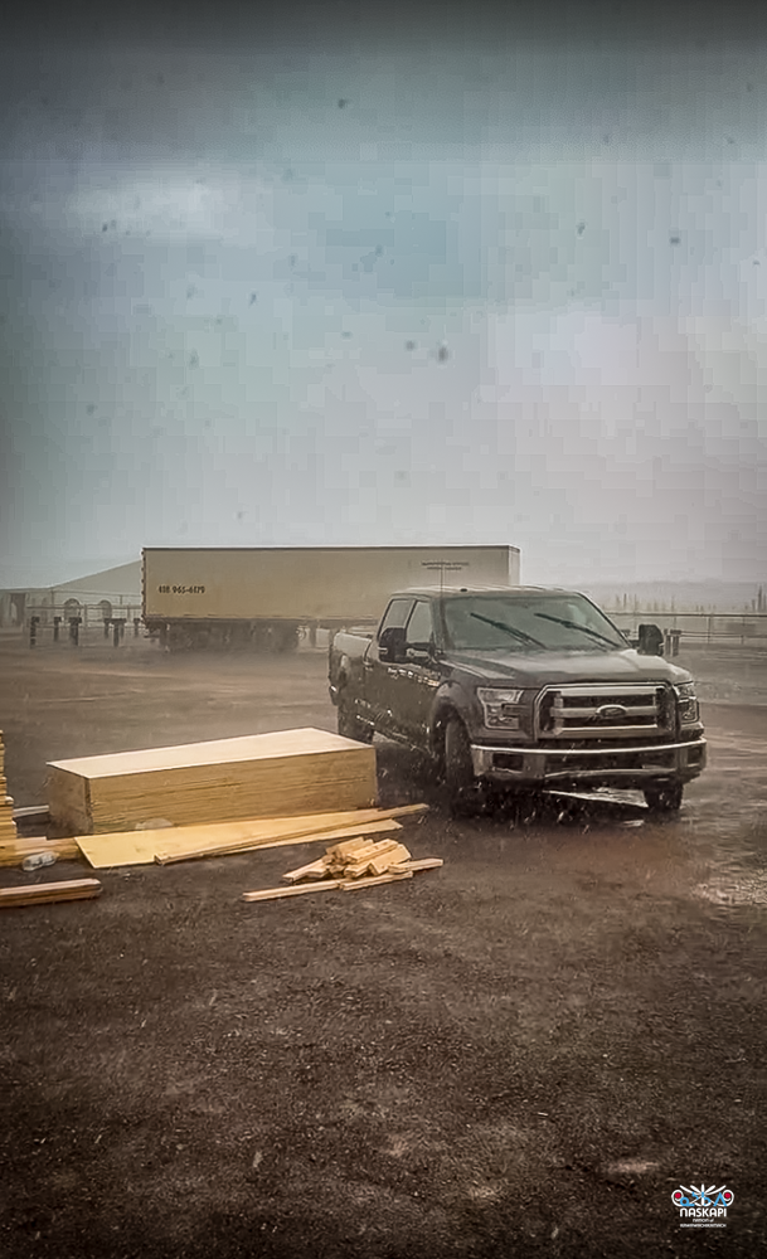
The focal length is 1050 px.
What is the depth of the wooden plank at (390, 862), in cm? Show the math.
Opposite edges: (370, 873), (407, 849)
True size ≈ 27.3 cm
Size in pixels = √((407 - 370)² + (873 - 849)²) = 44 px
Depth = focal length × true size / size in pixels = 1050 × 27.3 / 44 = 651.5 cm
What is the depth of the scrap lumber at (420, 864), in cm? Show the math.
Opposite edges: (392, 870), (443, 861)
True size ≈ 32.5 cm
Size in pixels = √((443 - 392)² + (870 - 861)²) = 52 px
Depth = focal length × true size / size in pixels = 1050 × 32.5 / 52 = 656.2 cm
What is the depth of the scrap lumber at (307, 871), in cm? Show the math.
Opposite edges: (281, 878), (331, 863)
True size ≈ 31.4 cm
Size in pixels = √((331 - 281)² + (878 - 863)²) = 52 px
Depth = focal length × true size / size in pixels = 1050 × 31.4 / 52 = 634.0 cm
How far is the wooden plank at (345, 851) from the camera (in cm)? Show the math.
Opposite edges: (326, 858), (365, 838)
True size ≈ 28.1 cm
Size in pixels = √((365 - 326)² + (858 - 838)²) = 44 px
Depth = focal length × true size / size in pixels = 1050 × 28.1 / 44 = 670.6 cm
